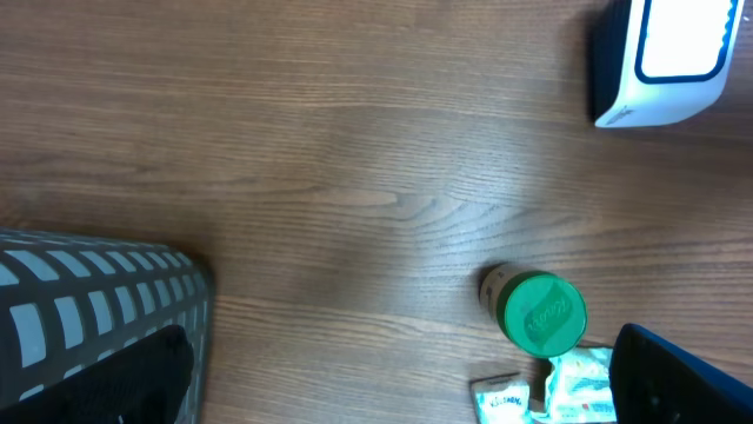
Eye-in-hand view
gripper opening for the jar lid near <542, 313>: 6.5 cm
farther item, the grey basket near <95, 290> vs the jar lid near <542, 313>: the jar lid
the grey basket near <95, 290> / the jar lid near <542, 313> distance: 29.7 cm
